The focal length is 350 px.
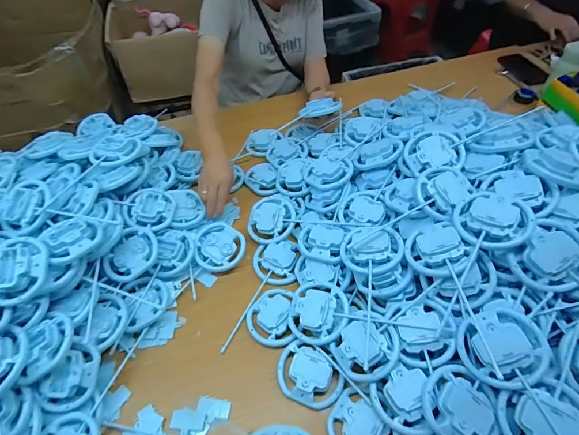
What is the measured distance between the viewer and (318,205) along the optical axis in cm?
75.5

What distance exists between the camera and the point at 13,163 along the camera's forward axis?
743 millimetres

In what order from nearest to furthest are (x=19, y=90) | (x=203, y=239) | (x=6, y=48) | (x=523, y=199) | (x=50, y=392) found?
1. (x=50, y=392)
2. (x=523, y=199)
3. (x=203, y=239)
4. (x=19, y=90)
5. (x=6, y=48)

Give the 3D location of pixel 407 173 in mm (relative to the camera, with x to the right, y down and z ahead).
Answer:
(231, -85, 697)

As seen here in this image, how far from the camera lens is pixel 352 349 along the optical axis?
0.53 meters

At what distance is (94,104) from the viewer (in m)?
1.23

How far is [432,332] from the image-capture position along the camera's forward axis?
524 mm

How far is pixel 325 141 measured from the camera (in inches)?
34.86

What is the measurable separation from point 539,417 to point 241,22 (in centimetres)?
107.4

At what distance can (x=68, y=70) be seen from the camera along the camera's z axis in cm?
113.1

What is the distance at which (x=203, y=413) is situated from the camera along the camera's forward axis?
536mm

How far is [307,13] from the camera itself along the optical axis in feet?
3.56

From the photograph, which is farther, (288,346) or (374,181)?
(374,181)

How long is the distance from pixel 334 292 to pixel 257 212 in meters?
0.24

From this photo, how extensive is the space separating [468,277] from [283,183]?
0.43 metres

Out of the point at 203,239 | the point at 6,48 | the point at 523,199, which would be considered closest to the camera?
the point at 523,199

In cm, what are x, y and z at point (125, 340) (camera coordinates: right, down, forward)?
(-29.2, 21.7, 60.2)

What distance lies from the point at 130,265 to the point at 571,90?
1110mm

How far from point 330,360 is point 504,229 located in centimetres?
32.7

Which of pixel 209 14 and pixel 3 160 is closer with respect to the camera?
pixel 3 160

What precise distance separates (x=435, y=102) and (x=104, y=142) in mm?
789

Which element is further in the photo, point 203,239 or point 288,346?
point 203,239

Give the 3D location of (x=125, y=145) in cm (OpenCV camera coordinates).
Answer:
(-35.0, -15.4, 72.3)
